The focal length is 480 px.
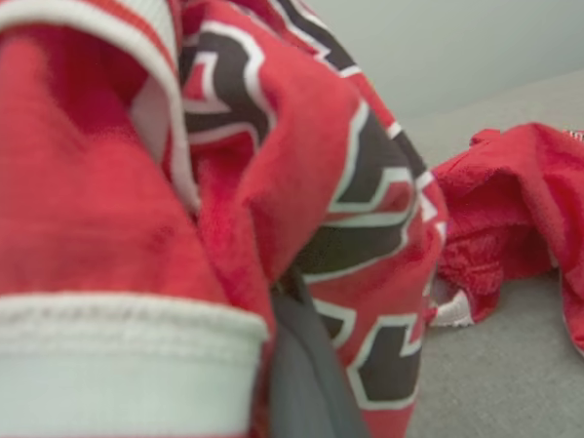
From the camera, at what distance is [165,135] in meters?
0.071

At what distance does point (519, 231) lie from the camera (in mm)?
262

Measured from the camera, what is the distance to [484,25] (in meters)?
0.876

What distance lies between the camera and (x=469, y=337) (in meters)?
0.280

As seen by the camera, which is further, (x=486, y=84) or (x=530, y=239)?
(x=486, y=84)

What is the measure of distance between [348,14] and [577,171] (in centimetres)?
60.4

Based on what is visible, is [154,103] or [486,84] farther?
[486,84]

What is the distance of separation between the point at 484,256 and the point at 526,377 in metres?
0.065

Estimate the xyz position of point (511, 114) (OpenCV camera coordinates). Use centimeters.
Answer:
(23.1, -11.1, 52.4)

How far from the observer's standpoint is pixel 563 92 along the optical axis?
552 mm

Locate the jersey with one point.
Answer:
[173, 201]

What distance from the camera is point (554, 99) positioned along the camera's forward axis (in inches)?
21.07

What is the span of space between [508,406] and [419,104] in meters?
0.731

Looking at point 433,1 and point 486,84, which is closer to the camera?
point 433,1

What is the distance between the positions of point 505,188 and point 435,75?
0.702 m

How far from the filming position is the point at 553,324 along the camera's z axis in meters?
0.277

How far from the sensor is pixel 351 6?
75.9 centimetres

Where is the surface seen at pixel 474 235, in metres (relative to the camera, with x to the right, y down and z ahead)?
(0.094, 0.009, 0.256)
